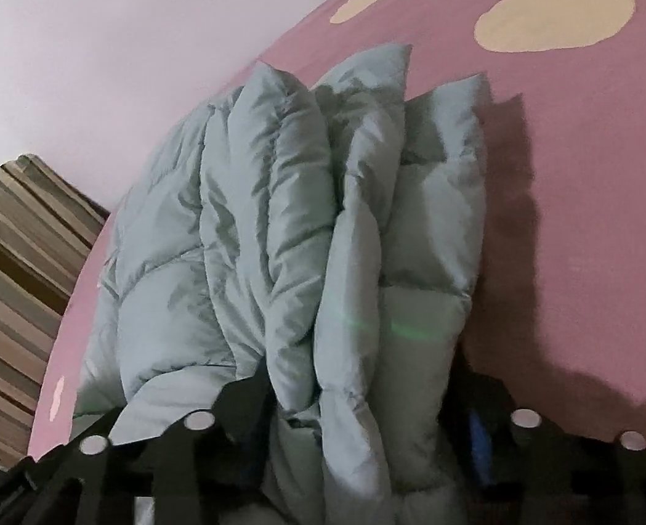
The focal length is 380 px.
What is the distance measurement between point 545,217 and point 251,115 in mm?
108

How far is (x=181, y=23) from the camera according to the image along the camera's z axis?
58.0cm

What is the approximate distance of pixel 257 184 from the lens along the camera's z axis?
11.5cm

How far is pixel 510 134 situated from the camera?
0.130 meters

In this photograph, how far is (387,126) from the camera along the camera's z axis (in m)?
0.117

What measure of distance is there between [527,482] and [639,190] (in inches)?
3.56

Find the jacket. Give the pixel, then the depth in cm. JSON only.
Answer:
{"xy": [297, 222], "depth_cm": 10.3}

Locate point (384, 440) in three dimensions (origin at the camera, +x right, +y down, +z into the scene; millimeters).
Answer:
(14, 42, 80)

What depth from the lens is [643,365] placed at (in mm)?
62

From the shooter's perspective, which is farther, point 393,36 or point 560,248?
point 393,36

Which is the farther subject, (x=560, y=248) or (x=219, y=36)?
(x=219, y=36)

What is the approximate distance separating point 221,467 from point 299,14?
670mm

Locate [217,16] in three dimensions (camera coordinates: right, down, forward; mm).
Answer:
(-206, -449, 564)

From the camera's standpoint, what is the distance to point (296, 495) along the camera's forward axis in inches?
3.13

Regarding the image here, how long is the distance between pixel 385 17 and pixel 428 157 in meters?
0.257

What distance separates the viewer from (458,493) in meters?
0.072

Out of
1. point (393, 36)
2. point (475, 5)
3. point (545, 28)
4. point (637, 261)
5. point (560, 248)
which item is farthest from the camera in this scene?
point (393, 36)

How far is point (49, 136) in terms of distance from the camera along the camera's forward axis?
87.8 cm
